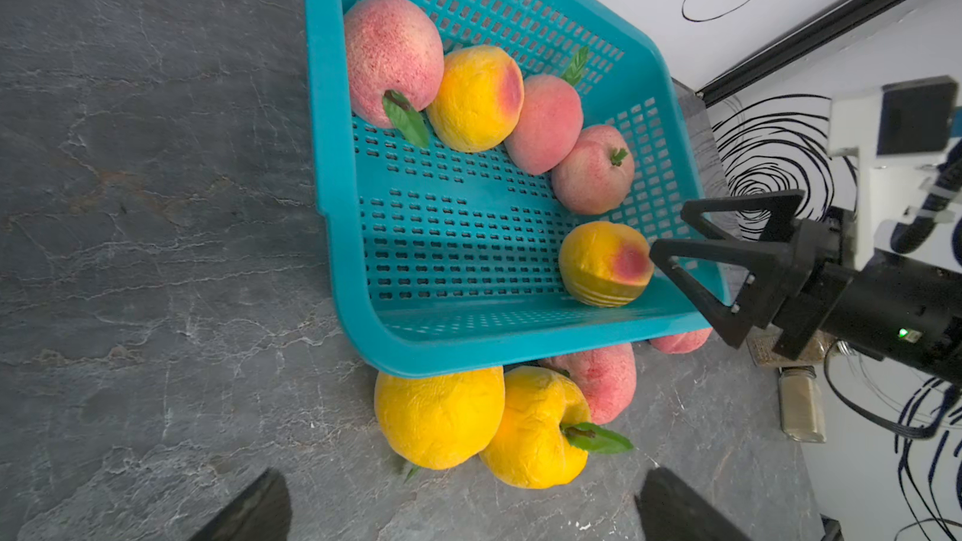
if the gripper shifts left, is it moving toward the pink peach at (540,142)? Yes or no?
No.

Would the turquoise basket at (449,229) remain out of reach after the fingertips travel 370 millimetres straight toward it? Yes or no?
No.

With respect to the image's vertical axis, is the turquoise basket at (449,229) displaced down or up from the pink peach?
Down.

